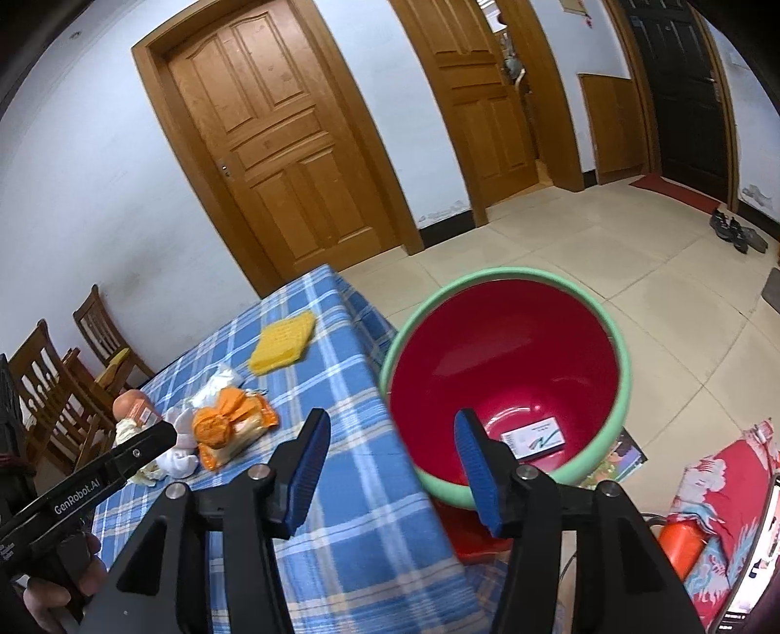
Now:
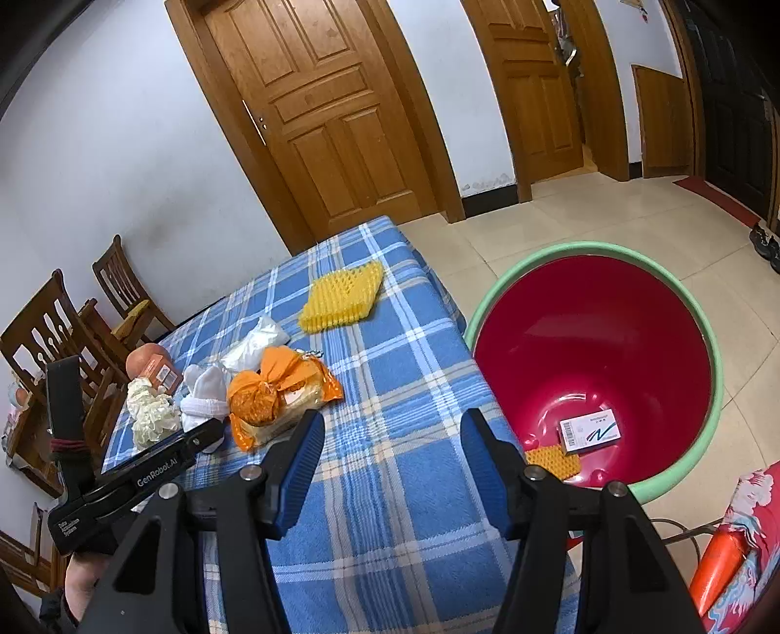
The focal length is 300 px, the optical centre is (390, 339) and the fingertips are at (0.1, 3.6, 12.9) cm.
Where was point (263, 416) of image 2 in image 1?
[217, 439]
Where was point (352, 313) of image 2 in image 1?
[288, 356]
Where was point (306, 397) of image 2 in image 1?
[250, 425]
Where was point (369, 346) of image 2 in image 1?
[300, 382]
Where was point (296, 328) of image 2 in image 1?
[248, 372]
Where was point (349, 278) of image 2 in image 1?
[287, 327]
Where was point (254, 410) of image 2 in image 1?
[211, 435]
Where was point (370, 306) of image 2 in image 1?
[301, 349]
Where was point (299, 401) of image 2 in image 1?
[246, 428]
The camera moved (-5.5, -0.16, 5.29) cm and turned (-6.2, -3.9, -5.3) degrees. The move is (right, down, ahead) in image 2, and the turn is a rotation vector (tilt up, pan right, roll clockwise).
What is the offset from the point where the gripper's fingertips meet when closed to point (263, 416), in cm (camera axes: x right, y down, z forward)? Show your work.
Match in image 1: (217, 439)
Lens distortion: too large to triangulate
Depth ≈ 17.6 cm
Right of the camera ≈ -8.2 cm
Down from the camera ≈ 4.9 cm
Offset = (right, down, depth) − fingertips = (-8.2, 4.9, 17.6) − (0.1, 3.6, 12.9) = (-8.3, 1.3, 4.7) cm
Between the fingers? no
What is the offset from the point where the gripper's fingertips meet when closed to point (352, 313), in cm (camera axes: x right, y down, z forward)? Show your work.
Match in image 1: (288, 356)
Lens distortion: too large to triangulate
Depth ≈ 26.3 cm
Right of the camera = (x − centre x) × depth / focal length = (352 − 390) × 26.3 / 300 = -3.3 cm
Down from the camera = (y − centre y) × depth / focal length = (313 − 339) × 26.3 / 300 = -2.3 cm
Offset = (right, down, depth) − fingertips = (-3.3, -2.3, 26.3) − (0.1, 3.6, 12.9) = (-3.4, -5.9, 13.4) cm
Between the fingers? no
